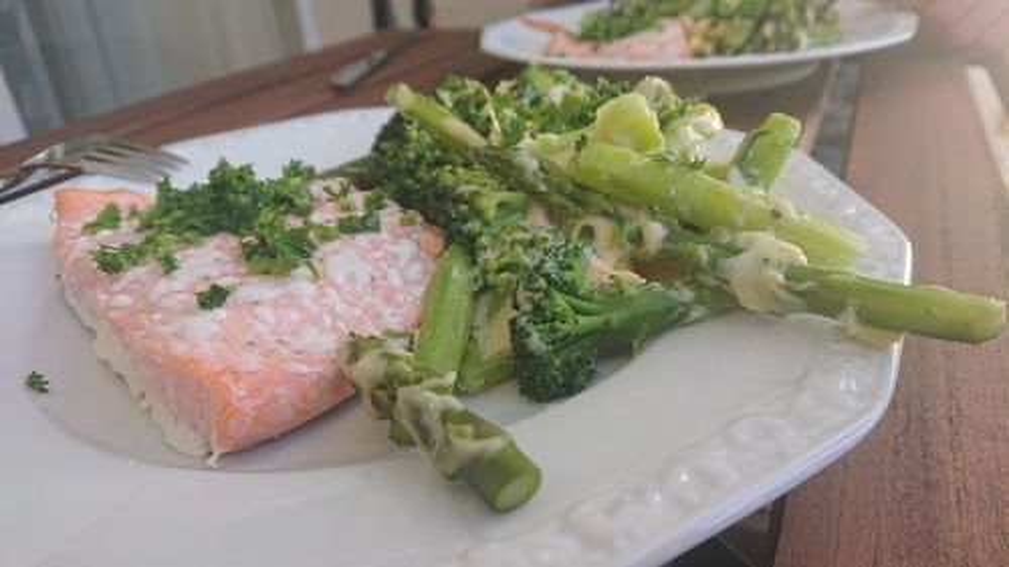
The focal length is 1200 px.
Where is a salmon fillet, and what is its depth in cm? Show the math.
Position in the image: (253, 325)
Opposite edges: (87, 325), (418, 313)
Apparent size = √((418 - 87)² + (325 - 313)²) = 331 px
True size ≈ 9.4 cm
Distance from the camera = focal length · true size / apparent size = 1200 · 9.4 / 331 = 34.1 cm
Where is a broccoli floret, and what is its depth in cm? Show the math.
Position in the image: (590, 321)
Opposite edges: (511, 344), (725, 293)
Apparent size = √((725 - 511)² + (344 - 293)²) = 220 px
True size ≈ 6.1 cm
Distance from the camera = focal length · true size / apparent size = 1200 · 6.1 / 220 = 33.3 cm
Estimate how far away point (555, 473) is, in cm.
28.1
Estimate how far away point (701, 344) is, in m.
0.321
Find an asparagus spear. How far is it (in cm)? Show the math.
Position in the image: (646, 178)
Opposite edges: (388, 97), (860, 247)
Apparent size = √((860 - 388)² + (247 - 97)²) = 495 px
True size ≈ 14.7 cm
Distance from the camera = focal length · true size / apparent size = 1200 · 14.7 / 495 = 35.6 cm
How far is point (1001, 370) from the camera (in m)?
0.331
